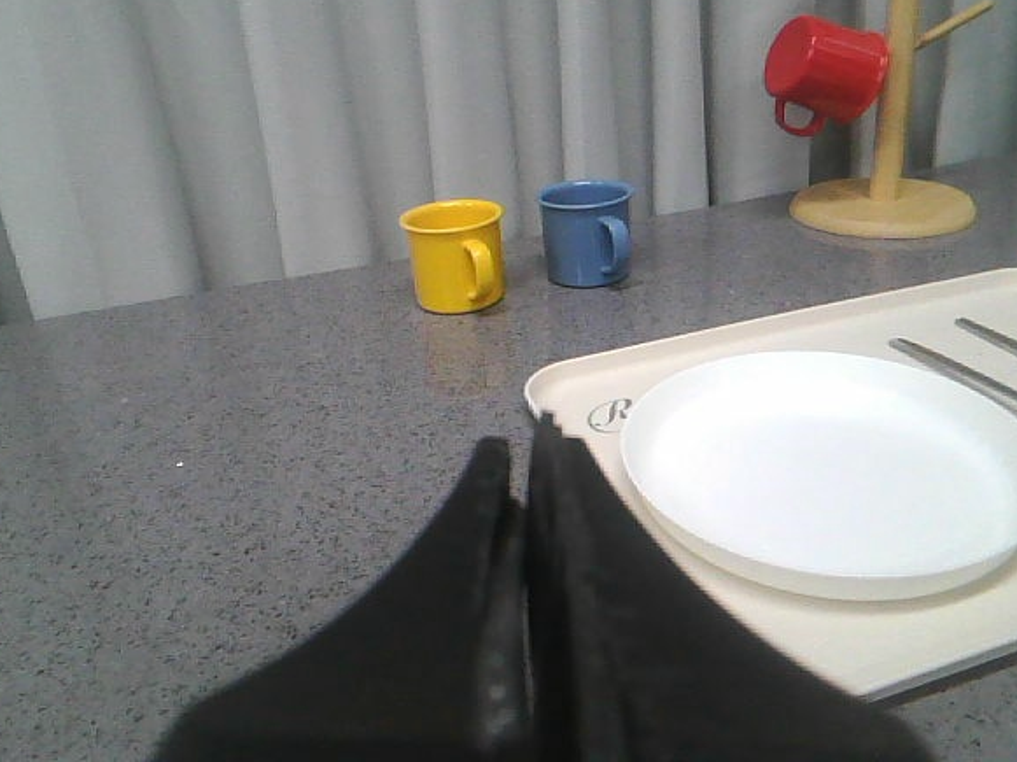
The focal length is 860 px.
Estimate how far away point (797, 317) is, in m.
0.554
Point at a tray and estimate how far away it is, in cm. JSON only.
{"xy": [877, 649], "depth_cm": 30.9}
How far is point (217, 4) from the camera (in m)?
0.671
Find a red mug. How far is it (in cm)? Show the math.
Pixel: (827, 65)
Endpoints: (764, 64), (876, 94)
Size in the image = √((876 − 764)² + (94 − 64)²) = 116 px
Actual size ≈ 9.4 cm
Distance = focal length × actual size ÷ size in the image = 860 × 9.4 ÷ 116 = 69.7 cm
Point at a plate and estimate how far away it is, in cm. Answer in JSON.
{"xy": [851, 477], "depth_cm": 40.0}
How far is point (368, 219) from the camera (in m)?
0.756
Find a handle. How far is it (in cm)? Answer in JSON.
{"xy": [622, 240], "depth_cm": 63.2}
